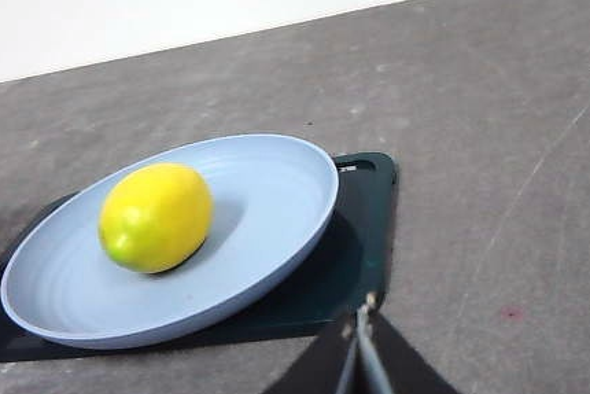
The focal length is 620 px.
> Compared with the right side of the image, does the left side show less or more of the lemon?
more
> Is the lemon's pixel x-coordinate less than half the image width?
yes
